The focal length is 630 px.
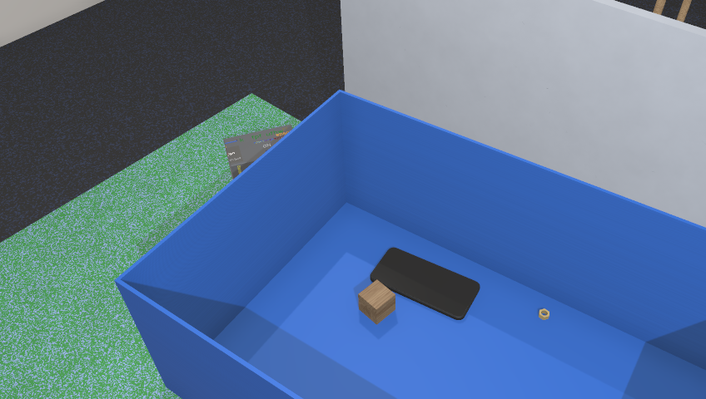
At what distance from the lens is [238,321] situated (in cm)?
86.9

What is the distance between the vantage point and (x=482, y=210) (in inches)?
33.57

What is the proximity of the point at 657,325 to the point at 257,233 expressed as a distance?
0.525m

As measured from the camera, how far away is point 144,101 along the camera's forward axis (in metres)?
2.388

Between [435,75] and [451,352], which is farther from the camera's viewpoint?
[435,75]

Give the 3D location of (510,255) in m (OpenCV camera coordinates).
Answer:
(0.219, 0.078, 0.874)

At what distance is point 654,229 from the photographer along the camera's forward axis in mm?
708

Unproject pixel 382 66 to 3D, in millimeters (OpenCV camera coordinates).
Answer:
(64, -290, 1369)

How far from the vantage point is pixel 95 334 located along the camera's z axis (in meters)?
0.865

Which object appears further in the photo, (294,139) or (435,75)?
(435,75)

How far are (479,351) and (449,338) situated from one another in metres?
0.041

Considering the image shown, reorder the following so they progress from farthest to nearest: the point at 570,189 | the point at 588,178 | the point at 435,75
the point at 435,75, the point at 588,178, the point at 570,189

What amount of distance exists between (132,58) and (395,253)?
2.046m

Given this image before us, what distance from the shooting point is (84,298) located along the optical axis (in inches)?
35.81

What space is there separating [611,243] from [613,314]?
4.97 inches

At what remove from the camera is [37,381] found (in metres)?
0.816

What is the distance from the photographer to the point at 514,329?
84.4cm
